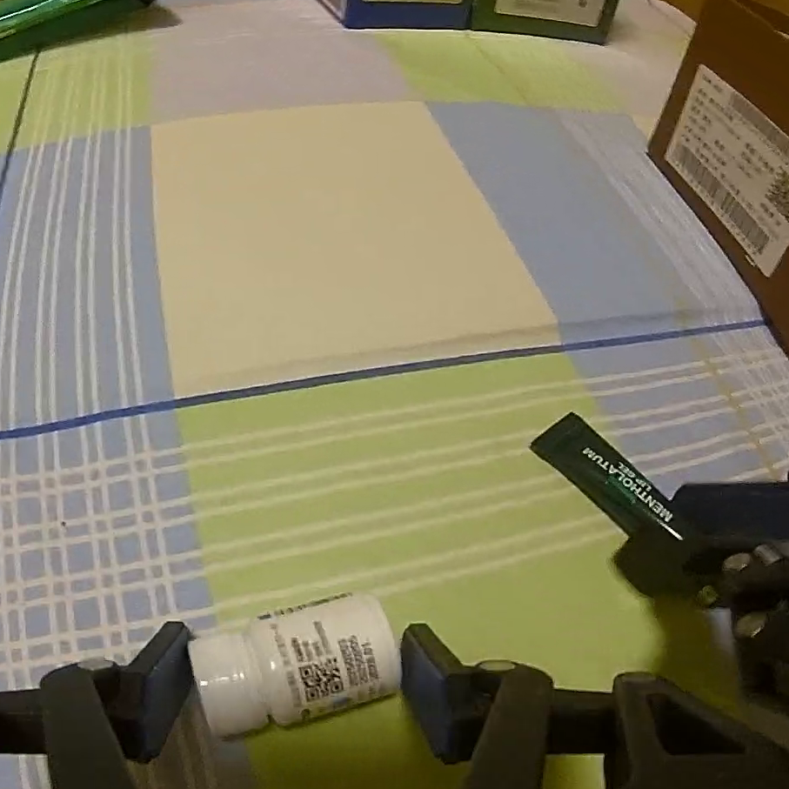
Does nudging the green packet at pixel (x=17, y=4) on its left side, as the camera sees it, move it farther or closer, relative to the small white pill bottle at pixel (x=312, y=660)? Closer.
Starting from the middle of the photo, should the arm slide right or left to touch the green packet at pixel (x=17, y=4)? Left.
If pixels are streamed from the bottom row upward, does the small white pill bottle at pixel (x=312, y=660) arrive before the green packet at pixel (x=17, y=4)? Yes.
Which has less clearance from the photo's top edge, the small white pill bottle at pixel (x=312, y=660) or the green packet at pixel (x=17, y=4)? The green packet.
